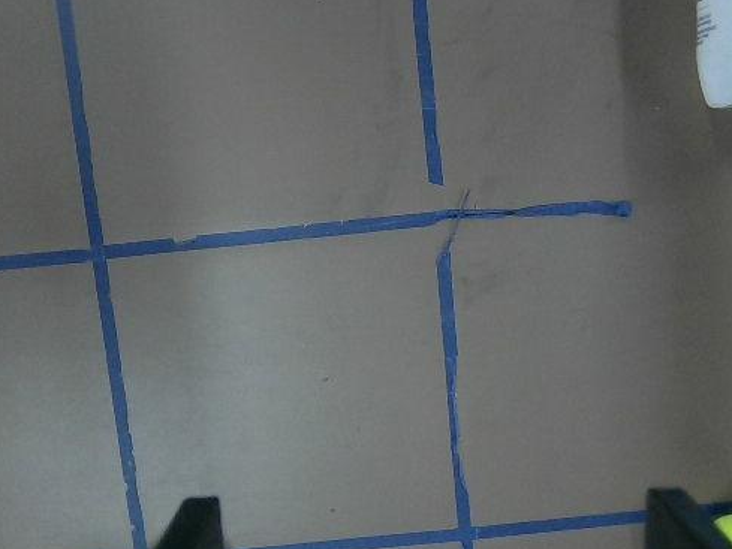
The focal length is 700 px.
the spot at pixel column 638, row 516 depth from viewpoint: 53cm.
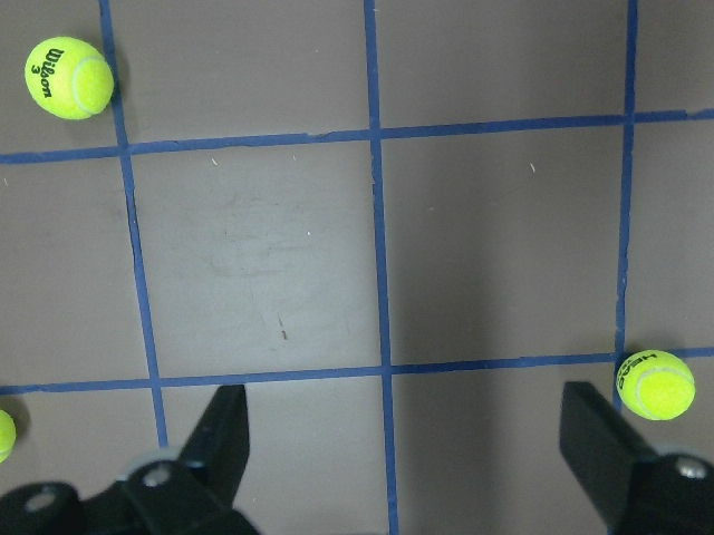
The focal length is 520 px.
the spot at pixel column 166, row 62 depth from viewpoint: 48cm.
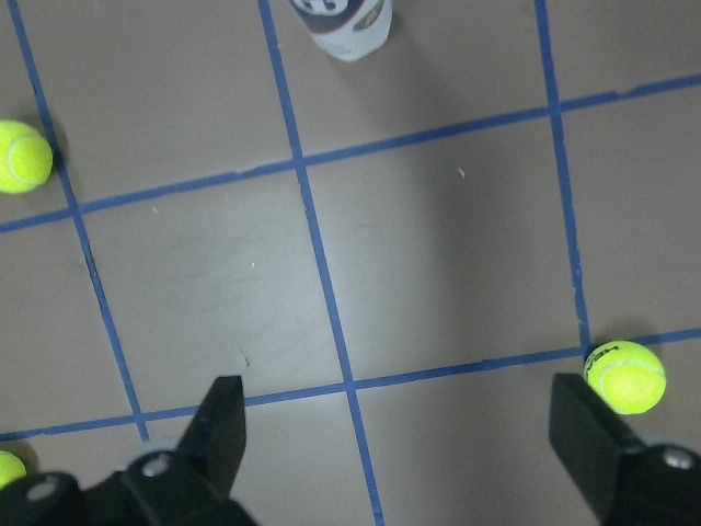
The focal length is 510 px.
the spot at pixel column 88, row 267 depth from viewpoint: 53cm.
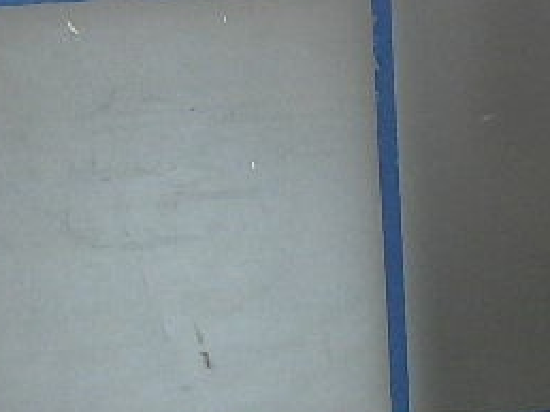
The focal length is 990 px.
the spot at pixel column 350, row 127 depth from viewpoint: 50cm.
